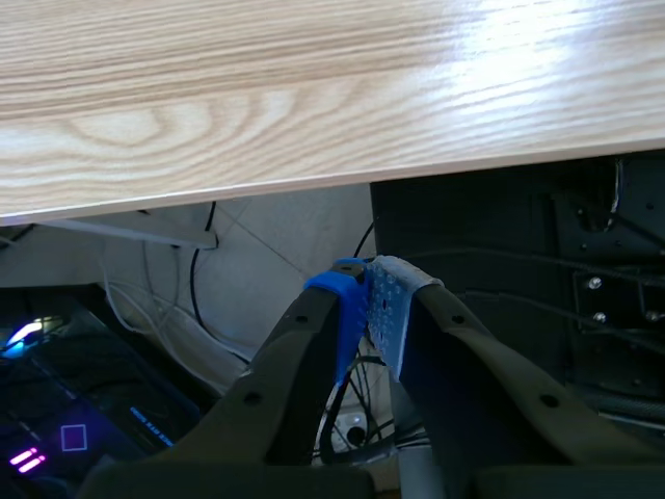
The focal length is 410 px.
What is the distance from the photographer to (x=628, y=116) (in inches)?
5.52

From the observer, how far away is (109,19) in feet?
0.51

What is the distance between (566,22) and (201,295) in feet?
2.84

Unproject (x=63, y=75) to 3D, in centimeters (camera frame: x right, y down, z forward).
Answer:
(-10.5, -7.1, 15.6)

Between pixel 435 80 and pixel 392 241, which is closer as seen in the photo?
pixel 435 80

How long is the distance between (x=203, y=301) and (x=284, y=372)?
87.8 cm

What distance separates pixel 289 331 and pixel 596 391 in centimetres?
33.5

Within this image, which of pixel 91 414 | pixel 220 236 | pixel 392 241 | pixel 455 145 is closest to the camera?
pixel 455 145

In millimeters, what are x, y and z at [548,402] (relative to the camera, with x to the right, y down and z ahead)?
(35, 24, 67)

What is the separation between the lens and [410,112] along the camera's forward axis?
14.6cm

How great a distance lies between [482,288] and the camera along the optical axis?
14.56 inches

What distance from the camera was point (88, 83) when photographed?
0.508 feet

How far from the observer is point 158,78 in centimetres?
15.3

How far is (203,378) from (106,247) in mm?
371

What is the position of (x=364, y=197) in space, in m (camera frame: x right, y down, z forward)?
(0.062, -0.131, 0.877)

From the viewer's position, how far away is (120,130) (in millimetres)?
153

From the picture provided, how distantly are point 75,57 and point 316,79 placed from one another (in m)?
0.09

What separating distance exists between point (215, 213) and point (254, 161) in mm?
793

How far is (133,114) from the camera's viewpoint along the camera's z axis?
0.15m

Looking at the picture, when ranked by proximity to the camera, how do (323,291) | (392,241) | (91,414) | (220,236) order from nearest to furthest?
(323,291)
(392,241)
(91,414)
(220,236)

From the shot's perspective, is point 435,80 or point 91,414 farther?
point 91,414

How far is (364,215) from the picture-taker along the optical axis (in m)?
0.88

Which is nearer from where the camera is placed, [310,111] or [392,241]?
[310,111]
